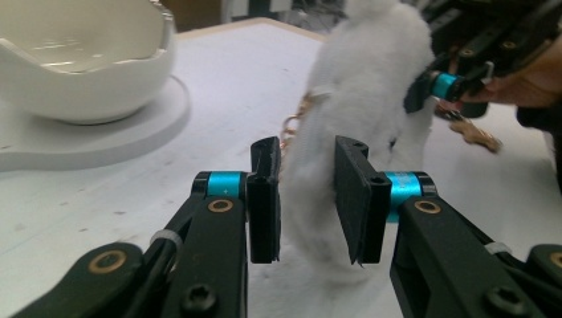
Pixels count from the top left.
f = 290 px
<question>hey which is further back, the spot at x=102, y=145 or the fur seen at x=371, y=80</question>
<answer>spot at x=102, y=145</answer>
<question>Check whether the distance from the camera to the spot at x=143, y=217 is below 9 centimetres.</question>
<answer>No.</answer>
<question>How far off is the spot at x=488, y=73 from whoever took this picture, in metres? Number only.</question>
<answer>0.18</answer>
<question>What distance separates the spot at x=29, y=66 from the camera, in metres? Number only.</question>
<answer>0.17</answer>
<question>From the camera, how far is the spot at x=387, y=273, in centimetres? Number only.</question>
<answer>18</answer>
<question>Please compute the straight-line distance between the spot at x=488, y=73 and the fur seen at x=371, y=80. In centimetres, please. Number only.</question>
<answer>10</answer>
